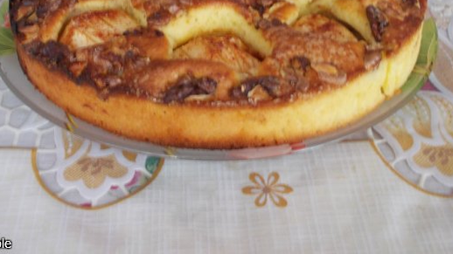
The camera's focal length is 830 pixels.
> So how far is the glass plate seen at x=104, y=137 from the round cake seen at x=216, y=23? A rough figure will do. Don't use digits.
four inches
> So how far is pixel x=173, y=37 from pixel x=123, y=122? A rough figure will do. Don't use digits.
three inches
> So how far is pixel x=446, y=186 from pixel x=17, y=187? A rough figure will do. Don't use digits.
eleven inches
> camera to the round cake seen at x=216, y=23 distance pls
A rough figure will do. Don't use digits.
twenty-two inches
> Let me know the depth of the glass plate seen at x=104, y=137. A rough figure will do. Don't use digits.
twenty inches
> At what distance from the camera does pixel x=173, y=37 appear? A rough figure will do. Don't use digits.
twenty-one inches
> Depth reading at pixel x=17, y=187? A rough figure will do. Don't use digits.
twenty inches
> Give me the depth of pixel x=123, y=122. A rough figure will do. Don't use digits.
twenty inches
